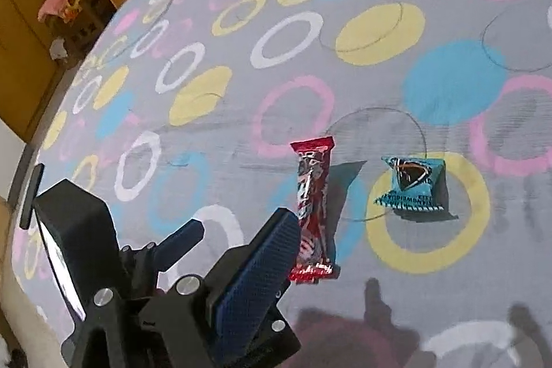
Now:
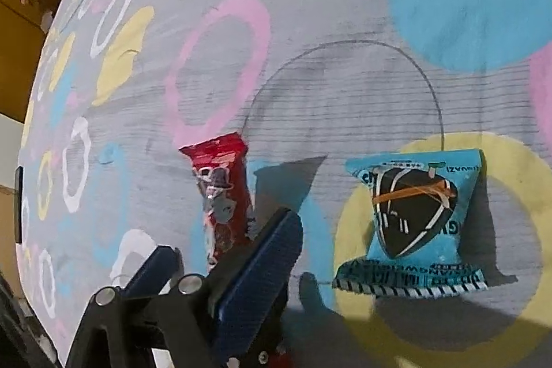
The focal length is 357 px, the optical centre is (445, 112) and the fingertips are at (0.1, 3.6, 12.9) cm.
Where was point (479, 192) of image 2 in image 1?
[442, 176]
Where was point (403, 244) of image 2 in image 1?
[407, 184]
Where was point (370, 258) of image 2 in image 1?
[392, 190]
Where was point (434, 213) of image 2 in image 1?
[421, 174]
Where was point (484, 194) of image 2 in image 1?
[444, 178]
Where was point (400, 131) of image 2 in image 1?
[405, 150]
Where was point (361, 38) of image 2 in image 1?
[388, 107]
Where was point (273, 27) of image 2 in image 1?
[335, 97]
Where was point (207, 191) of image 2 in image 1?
[308, 162]
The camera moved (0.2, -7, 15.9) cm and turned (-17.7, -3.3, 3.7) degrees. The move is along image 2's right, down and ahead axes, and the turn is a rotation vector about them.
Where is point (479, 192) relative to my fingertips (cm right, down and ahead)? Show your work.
Match in image 1: (442, 176)
Lens distortion: small
With the camera's turn undone = (442, 176) rotated by (17.7, 3.3, -3.7) degrees = (463, 64)
Shift in y = 64 − 192 = -128 px
Pixels from centre = 64 − 112 = -48 px
Depth = (focal length × move down − pixels from centre × move ahead) ÷ shift = (357 × (-7) − (-48) × 15.9) ÷ (-128) = (-2499 − (-763.2)) ÷ (-128) = -1735.8 ÷ (-128) = 13.6 cm
Right of the camera = (x − centre x) × depth ÷ focal length = (479 − 445) × 13.6 ÷ 357 = 1.3 cm
Down from the camera = (y − centre y) × depth ÷ focal length = (192 − 112) × 13.6 ÷ 357 = 3.0 cm
From the fingertips = (right, down, depth) − fingertips = (1.3, 3.0, 13.6) − (0.1, 3.6, 12.9) = (1.2, -0.6, 0.7) cm
If I closed now, would that point be between the fingertips? maybe
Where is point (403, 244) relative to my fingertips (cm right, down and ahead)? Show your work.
Match in image 1: (407, 184)
Lens distortion: small
With the camera's turn undone = (407, 184) rotated by (17.7, 3.3, -3.7) degrees = (429, 74)
Shift in y = 74 − 244 = -170 px
Pixels from centre = 74 − 112 = -38 px
Depth = (focal length × move down − pixels from centre × move ahead) ÷ shift = (357 × (-7) − (-38) × 15.9) ÷ (-170) = (-2499 − (-604.2)) ÷ (-170) = -1894.8 ÷ (-170) = 11.1 cm
Right of the camera ≈ -1.4 cm
Down from the camera ≈ 4.4 cm
From the fingertips = (right, down, depth) − fingertips = (-1.4, 4.4, 11.1) − (0.1, 3.6, 12.9) = (-1.5, 0.8, -1.8) cm
If I closed now, would that point be between the fingertips? yes
